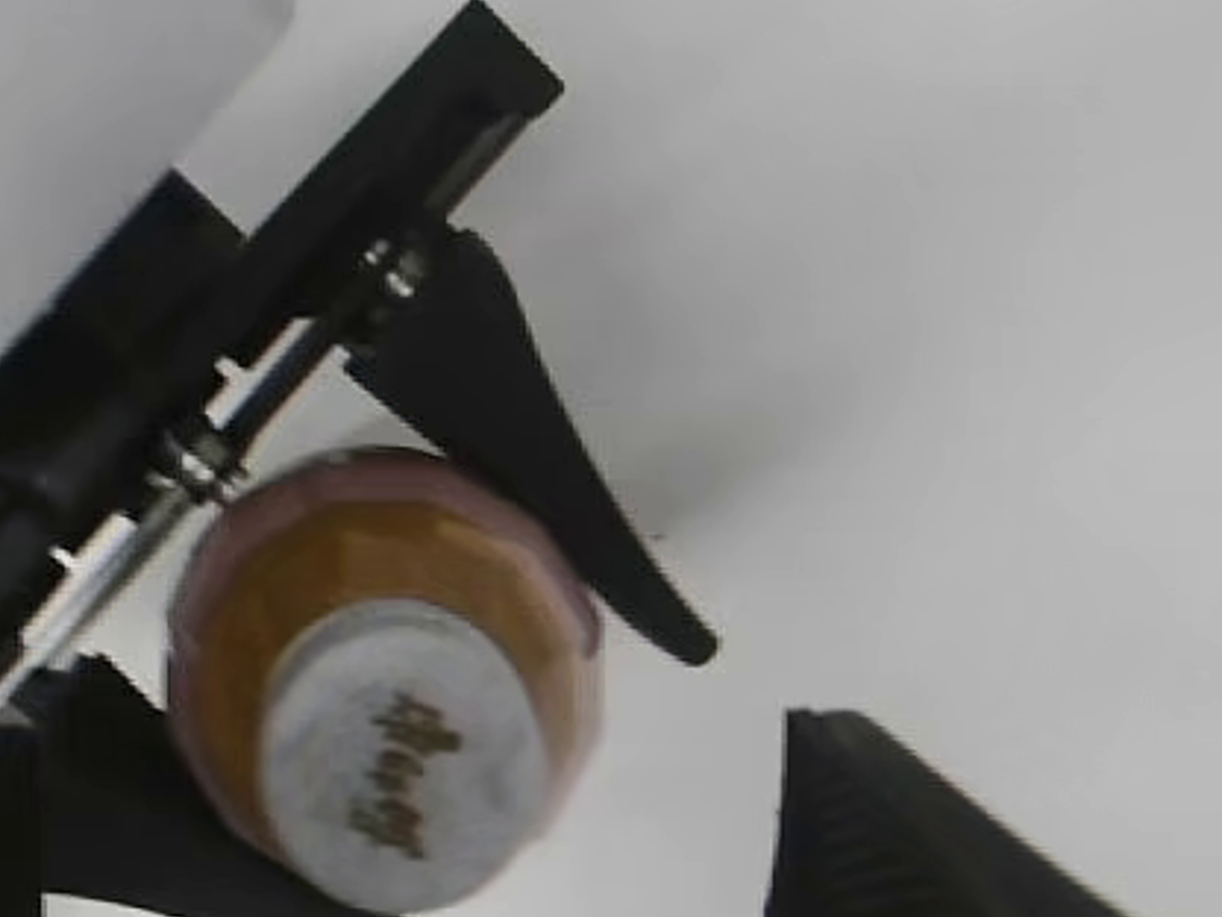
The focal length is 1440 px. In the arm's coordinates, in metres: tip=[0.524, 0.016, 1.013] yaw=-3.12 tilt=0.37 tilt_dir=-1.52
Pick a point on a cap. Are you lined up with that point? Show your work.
Cap: at (395, 756)
Where the gripper would land: (413, 768)
Error right in the image ≈ -0.002 m
Error up in the image ≈ 0.002 m
Image right, in the arm's axes = (cos(yaw), sin(yaw)) = (cos(-3.12), sin(-3.12)) = (-1.000, -0.022)
Image up, in the arm's axes = (-sin(yaw), cos(yaw)) = (0.022, -1.000)
Move = error right · image right + error up · image up = -0.002 · (-1.000, -0.022) + 0.002 · (0.022, -1.000) = (0.002, -0.002) m
New position = tip + move = (0.524, 0.016) + (0.002, -0.002) = (0.526, 0.014) m
Length of the move = √(0.002² + (-0.002)²) = 0.003 m
Lined up (within 0.02 m)? 0.003 < 0.02, so yes
